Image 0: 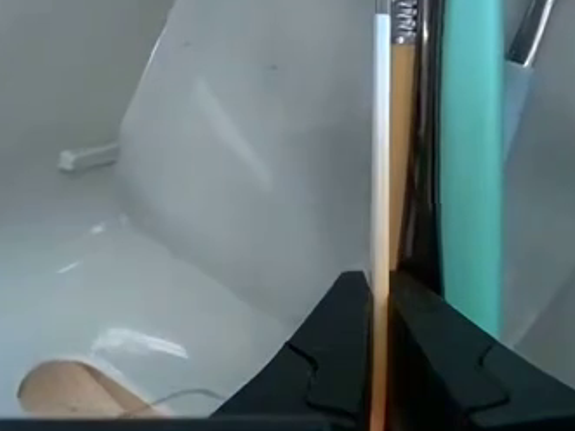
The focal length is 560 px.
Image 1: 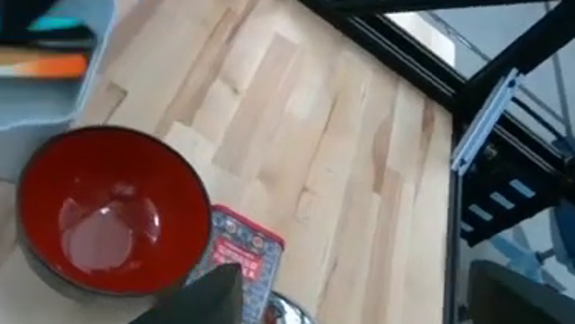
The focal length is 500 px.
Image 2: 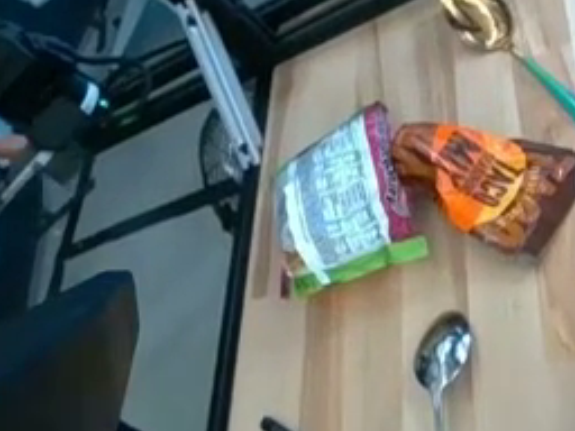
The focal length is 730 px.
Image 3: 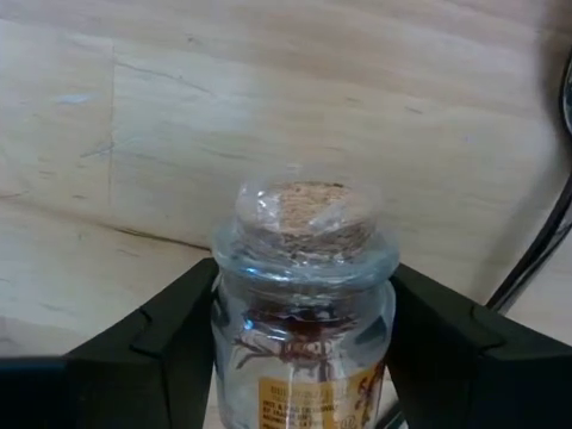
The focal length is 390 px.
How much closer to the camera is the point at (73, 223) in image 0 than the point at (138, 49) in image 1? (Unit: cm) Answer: 30.8 centimeters
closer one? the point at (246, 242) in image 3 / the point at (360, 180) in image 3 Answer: The point at (246, 242) in image 3
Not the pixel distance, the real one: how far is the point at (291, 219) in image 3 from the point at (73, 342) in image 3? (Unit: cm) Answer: 9.8 centimeters
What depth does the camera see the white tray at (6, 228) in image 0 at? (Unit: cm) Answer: 13.7 centimeters
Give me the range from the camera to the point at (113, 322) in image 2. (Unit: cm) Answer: 9.9 centimeters
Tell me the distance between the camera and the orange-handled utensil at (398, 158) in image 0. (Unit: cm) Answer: 10.9 centimeters
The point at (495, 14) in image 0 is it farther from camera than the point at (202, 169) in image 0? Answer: No
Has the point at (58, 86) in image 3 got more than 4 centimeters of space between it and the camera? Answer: Yes
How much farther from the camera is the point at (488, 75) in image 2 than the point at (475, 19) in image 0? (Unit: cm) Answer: 40.4 centimeters
